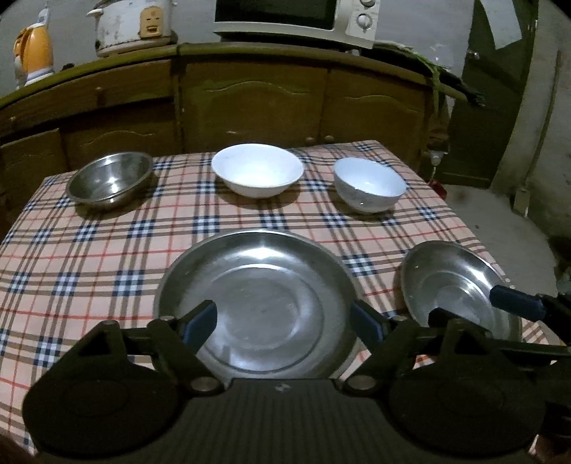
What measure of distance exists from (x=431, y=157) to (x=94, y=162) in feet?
3.19

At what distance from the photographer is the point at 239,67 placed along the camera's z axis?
559mm

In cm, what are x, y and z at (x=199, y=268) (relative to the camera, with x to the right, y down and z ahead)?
(-10.0, 2.9, 30.5)

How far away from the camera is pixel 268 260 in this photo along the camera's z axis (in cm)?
33.7

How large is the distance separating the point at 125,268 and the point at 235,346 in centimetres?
18.2

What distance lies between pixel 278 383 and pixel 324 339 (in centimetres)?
21.5

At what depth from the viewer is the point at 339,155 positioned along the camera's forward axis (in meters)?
0.62

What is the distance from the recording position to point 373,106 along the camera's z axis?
681 mm

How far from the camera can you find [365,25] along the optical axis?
1.828 ft

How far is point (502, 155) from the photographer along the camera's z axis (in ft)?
5.19

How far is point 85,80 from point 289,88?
56.0cm

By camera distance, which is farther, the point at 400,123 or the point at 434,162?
the point at 434,162

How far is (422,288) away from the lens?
332 mm

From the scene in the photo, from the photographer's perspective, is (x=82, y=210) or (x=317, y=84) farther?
(x=317, y=84)

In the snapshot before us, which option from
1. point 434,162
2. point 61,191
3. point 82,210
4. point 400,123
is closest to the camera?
point 82,210

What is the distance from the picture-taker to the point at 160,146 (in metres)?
0.66

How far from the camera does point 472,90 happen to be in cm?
68.2

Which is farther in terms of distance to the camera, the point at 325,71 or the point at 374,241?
the point at 325,71

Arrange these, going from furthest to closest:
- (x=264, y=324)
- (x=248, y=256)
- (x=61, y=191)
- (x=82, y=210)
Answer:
(x=61, y=191) → (x=82, y=210) → (x=248, y=256) → (x=264, y=324)

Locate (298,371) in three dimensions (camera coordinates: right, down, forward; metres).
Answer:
(0.013, 0.121, 0.235)

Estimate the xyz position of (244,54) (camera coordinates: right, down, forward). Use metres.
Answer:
(-0.100, -0.471, 0.538)

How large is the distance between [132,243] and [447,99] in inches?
66.33

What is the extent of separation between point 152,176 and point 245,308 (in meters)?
0.35
